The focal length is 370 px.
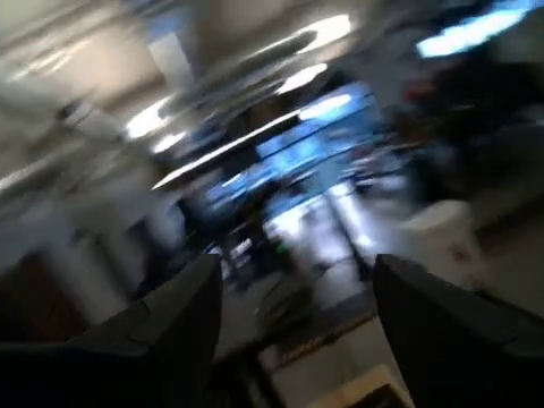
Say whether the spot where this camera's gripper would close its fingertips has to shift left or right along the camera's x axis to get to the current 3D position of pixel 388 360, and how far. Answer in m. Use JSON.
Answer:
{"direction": "right", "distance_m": 0.737}

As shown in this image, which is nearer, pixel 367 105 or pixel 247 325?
pixel 247 325

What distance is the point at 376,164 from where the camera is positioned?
4845 mm

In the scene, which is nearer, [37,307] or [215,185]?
[37,307]

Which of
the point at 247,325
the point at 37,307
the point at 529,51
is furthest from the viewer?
the point at 529,51

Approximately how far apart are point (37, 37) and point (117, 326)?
3.195 meters

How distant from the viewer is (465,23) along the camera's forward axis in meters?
4.640

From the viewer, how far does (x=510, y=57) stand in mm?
4563

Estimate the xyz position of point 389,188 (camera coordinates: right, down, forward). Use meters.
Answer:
(1.530, -0.200, 4.825)

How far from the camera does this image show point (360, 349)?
261.0 cm

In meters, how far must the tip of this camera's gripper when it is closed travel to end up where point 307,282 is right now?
1.210

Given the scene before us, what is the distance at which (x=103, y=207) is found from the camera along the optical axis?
486.8cm

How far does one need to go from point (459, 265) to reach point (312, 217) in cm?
247.1

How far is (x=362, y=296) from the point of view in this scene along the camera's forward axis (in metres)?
3.393

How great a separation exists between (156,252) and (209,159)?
4.646 feet

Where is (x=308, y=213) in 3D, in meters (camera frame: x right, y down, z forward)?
(0.481, 0.127, 4.863)

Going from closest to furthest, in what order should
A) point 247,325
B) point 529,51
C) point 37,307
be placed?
point 247,325 → point 37,307 → point 529,51

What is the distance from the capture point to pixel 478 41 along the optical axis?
4.625m

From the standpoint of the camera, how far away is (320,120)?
4.899m

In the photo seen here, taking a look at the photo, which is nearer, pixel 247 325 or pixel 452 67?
pixel 247 325

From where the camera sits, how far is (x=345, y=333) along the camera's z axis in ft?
9.552

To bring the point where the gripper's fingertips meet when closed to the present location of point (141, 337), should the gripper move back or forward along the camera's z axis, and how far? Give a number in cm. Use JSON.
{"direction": "back", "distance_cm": 5.1}

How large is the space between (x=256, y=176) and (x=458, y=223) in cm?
287.3

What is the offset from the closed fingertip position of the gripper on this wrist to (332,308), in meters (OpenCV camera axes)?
(0.553, 0.958, 3.318)

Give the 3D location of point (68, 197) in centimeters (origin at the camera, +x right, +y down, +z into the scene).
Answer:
(-270.2, -8.3, 480.9)

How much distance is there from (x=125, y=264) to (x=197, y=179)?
148.0cm

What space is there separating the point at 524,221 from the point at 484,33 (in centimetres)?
269.0
